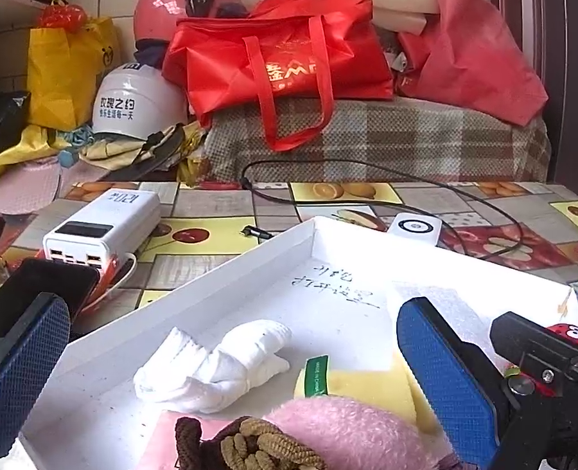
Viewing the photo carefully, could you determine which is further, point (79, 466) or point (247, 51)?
point (247, 51)

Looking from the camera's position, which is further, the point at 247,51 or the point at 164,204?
the point at 247,51

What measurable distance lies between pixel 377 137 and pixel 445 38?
0.237 metres

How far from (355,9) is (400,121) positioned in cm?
22.0

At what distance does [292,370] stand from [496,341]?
0.425 ft

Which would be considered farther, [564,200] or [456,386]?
[564,200]

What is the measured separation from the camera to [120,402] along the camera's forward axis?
0.631ft

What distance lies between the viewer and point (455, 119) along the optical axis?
0.682 m

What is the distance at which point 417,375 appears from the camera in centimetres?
10.4

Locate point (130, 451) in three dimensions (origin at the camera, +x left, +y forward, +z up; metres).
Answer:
(0.073, 0.164, -0.110)

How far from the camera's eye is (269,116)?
629 mm

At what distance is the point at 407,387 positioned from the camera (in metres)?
0.184

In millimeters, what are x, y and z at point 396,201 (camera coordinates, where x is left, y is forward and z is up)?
(-152, 542, 44)

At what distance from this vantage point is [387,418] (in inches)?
5.32

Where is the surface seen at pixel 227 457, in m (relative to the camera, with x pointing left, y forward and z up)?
(0.016, 0.107, -0.069)

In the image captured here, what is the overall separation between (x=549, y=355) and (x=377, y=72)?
2.167 feet

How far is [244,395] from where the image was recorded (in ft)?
0.685

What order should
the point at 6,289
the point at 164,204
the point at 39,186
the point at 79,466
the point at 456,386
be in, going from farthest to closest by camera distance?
the point at 39,186, the point at 164,204, the point at 6,289, the point at 79,466, the point at 456,386

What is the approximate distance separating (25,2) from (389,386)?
840 mm

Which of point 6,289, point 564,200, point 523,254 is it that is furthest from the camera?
point 564,200

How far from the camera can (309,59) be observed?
1.996 ft

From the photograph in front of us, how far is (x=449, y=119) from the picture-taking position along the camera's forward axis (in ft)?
2.242

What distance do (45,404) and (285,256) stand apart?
8.57 inches
